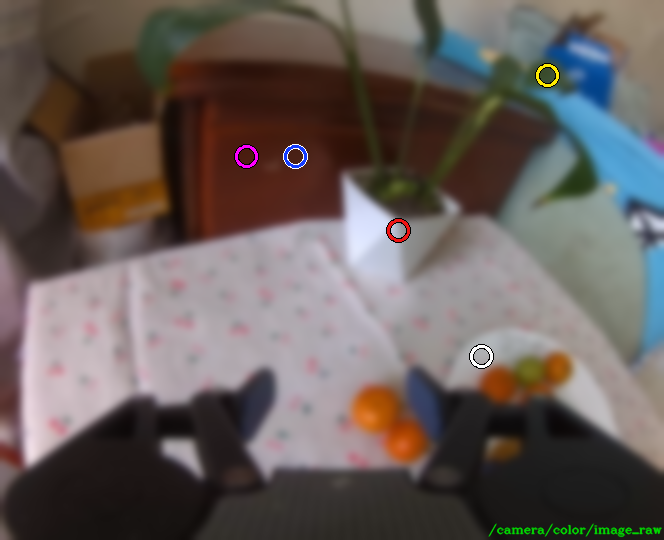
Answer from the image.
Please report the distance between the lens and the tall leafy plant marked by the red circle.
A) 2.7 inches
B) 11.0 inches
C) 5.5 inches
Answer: B)
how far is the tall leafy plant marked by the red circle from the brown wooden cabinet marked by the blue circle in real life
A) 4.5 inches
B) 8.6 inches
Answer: A)
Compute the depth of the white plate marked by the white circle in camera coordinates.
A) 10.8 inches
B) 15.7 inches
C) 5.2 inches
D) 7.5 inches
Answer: A)
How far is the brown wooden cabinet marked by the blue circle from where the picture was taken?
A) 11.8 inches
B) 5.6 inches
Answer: A)
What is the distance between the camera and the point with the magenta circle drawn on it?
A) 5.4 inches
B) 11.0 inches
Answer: B)
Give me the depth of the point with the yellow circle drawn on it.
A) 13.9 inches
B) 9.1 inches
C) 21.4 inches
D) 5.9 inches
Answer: B)
